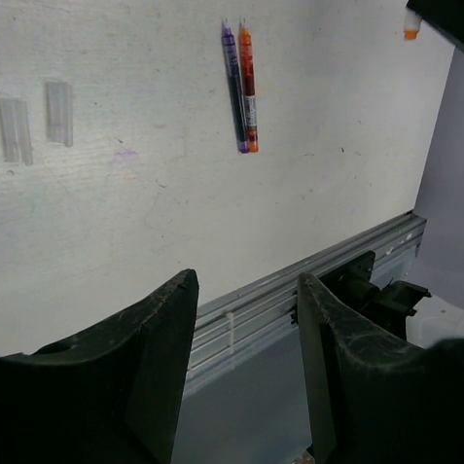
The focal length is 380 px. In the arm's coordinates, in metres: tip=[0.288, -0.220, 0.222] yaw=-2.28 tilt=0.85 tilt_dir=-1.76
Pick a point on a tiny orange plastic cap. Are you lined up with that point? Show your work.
Tiny orange plastic cap: at (409, 34)
Spot straight below the gripper: (58, 163)
Gap right in the picture ≈ 0.254 m
Gap up in the picture ≈ 0.082 m
Picture right, in the arm's axes = (cos(yaw), sin(yaw)) = (cos(-2.28), sin(-2.28)) = (-0.651, -0.759)
Picture up, in the arm's axes = (-sin(yaw), cos(yaw)) = (0.759, -0.651)
Move = gap right × picture right + gap up × picture up = 0.254 × (-0.651, -0.759) + 0.082 × (0.759, -0.651) = (-0.103, -0.246) m
Target = tip + move = (0.288, -0.220) + (-0.103, -0.246) = (0.185, -0.466) m
Length of the move = √((-0.103)² + (-0.246)²) = 0.267 m
Lined up (within 0.02 m)? 0.267 ≥ 0.02, so no
